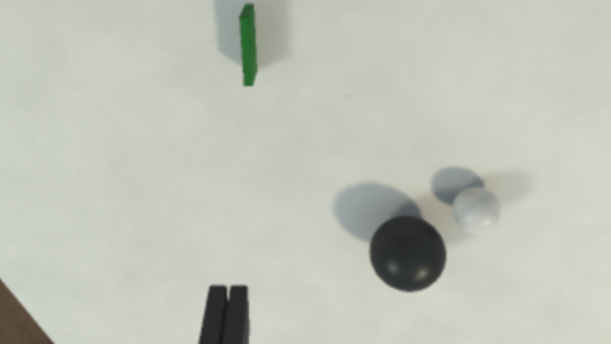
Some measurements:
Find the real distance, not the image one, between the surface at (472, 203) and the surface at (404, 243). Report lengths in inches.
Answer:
2.6 inches
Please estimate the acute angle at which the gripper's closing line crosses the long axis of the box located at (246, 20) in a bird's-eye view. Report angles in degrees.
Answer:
89°
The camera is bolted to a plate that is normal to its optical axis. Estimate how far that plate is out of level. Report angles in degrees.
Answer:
35°
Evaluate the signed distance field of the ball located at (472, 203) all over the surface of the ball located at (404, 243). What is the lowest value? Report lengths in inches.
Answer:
0.7 inches
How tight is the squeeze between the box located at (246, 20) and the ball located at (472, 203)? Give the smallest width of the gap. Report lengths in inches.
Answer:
8.0 inches
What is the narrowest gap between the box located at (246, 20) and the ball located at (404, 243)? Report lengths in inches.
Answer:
6.8 inches
